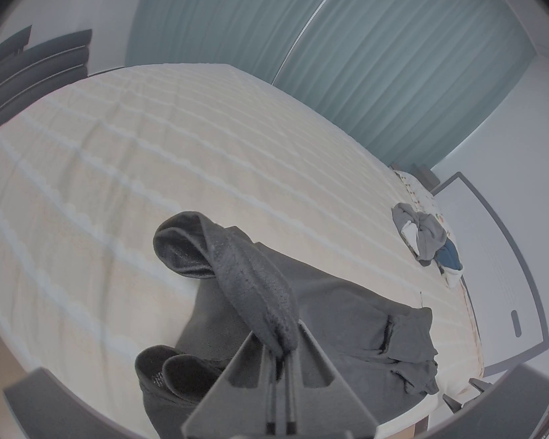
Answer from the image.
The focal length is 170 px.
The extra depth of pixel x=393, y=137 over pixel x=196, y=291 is 1.152 m.
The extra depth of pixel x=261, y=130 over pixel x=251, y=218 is 0.194 m.
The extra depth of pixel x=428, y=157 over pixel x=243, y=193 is 1.061 m.
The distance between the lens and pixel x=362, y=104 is 1.188 m.
